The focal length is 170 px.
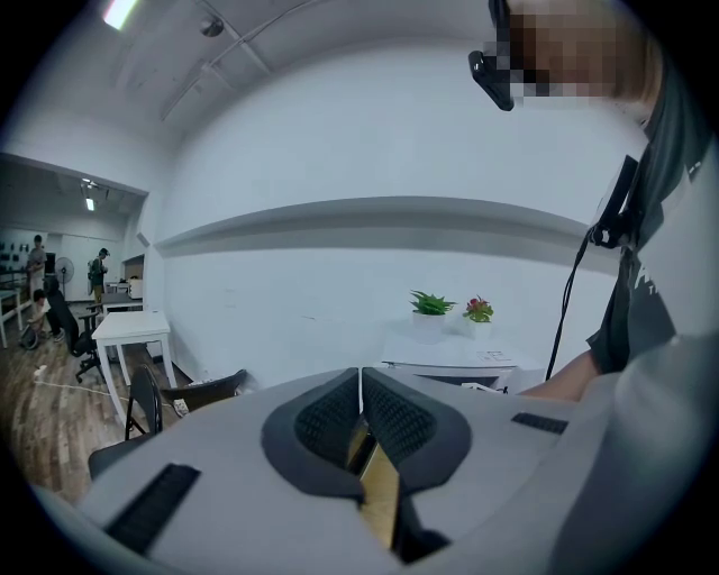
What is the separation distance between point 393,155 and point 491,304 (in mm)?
720

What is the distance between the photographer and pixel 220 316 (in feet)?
3.258

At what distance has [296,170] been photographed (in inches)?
25.50

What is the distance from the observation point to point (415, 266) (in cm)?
69.2

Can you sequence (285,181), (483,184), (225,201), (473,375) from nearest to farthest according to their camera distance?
(473,375) < (483,184) < (285,181) < (225,201)

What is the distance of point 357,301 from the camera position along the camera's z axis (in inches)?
29.61

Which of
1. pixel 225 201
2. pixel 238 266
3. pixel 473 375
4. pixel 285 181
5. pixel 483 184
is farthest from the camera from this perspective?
pixel 238 266

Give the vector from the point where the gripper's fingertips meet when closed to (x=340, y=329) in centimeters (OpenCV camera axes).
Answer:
(-10.2, 14.4, 66.0)

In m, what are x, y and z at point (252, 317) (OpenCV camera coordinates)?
(-0.652, 0.181, 0.907)

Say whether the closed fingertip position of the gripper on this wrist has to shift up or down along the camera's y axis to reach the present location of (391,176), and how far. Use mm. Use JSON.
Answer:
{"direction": "up", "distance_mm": 453}

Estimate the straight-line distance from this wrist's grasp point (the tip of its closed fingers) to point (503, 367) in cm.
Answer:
44.8

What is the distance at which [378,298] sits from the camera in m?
0.731

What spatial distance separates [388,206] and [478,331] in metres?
0.576

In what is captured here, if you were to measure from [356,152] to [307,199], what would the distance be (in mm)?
279

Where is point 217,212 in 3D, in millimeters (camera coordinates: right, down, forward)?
(-865, -449, 792)

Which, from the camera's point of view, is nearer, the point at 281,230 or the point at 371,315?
the point at 371,315

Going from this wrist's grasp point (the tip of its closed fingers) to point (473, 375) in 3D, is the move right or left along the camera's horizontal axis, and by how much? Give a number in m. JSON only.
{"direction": "right", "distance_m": 0.270}

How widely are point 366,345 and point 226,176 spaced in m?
1.301

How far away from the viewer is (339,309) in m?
0.772

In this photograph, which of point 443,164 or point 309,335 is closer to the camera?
point 443,164

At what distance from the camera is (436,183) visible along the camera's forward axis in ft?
1.660

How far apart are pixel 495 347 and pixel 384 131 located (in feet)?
2.991

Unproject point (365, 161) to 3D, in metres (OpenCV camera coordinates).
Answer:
(0.018, -0.489, 0.568)

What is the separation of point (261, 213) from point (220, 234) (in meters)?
0.598

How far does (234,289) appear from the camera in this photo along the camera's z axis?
0.952 metres

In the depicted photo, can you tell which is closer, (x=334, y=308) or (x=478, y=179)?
(x=478, y=179)

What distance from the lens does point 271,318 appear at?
2.852 feet
